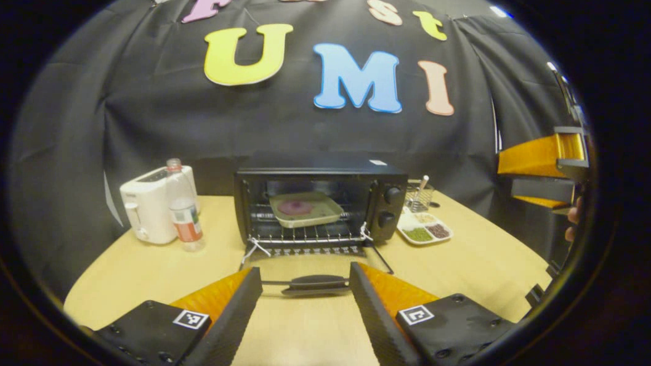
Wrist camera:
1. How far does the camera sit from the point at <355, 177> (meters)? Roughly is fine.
0.38 meters
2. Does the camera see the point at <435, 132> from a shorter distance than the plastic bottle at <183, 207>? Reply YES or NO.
NO
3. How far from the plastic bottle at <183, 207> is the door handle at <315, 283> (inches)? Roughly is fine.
12 inches
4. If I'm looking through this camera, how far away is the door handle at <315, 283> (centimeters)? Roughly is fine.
30 centimeters
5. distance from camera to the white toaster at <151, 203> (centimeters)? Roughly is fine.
31 centimeters
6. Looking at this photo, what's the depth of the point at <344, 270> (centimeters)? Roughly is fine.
37 centimeters
